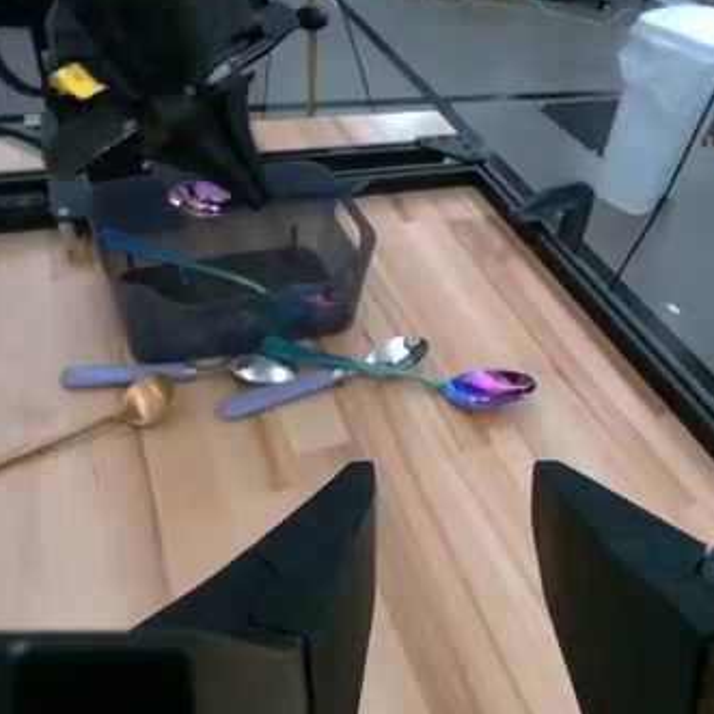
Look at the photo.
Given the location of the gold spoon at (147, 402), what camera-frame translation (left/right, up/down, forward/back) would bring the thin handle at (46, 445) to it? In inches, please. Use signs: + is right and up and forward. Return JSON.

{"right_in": 2.4, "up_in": 1.1, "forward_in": 0.7}

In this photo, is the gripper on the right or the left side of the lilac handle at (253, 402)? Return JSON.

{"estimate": "right"}

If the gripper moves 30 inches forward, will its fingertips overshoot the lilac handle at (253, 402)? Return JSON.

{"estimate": true}

